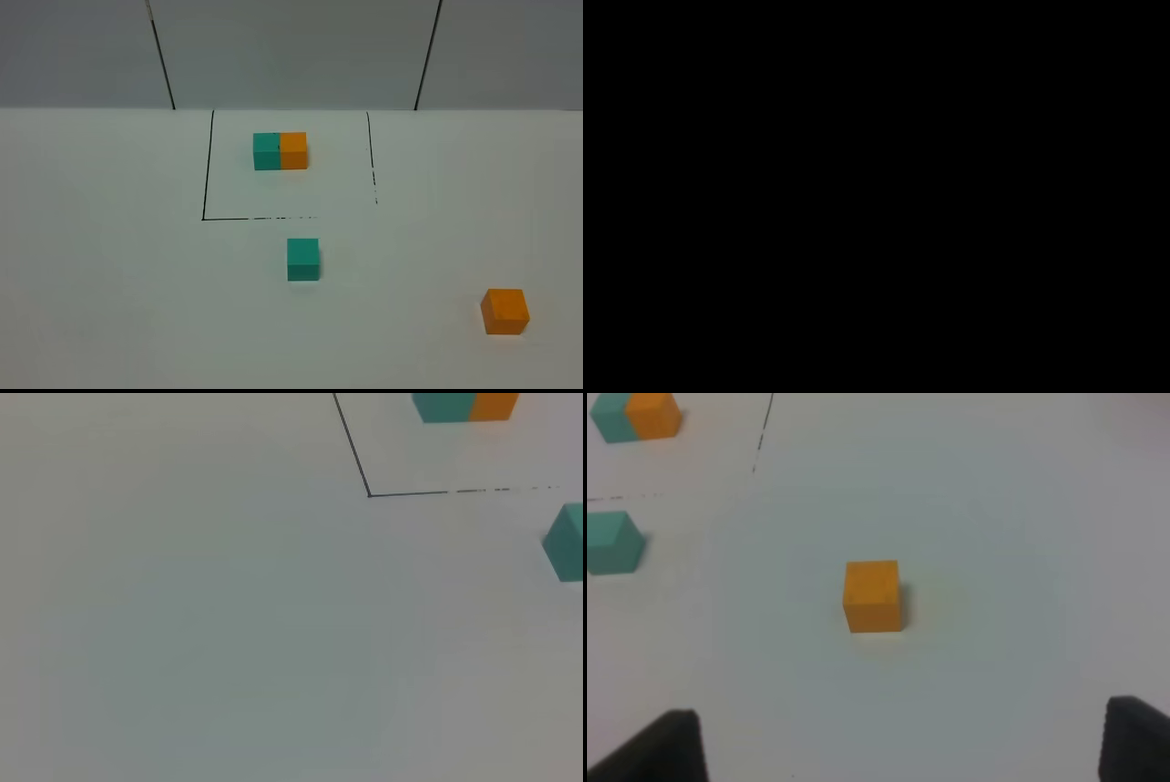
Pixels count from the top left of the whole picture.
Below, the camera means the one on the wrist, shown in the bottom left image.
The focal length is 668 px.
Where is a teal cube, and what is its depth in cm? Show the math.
Pixel: (566, 542)
Endpoints: (562, 507), (562, 581)
Size in pixels = 581 - 507 = 74 px
Actual size ≈ 5.3 cm
Depth = focal length · actual size / size in pixels = 668 · 5.3 / 74 = 47.8 cm
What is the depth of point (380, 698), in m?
0.418
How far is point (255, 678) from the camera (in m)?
0.423
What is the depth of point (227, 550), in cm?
49.7
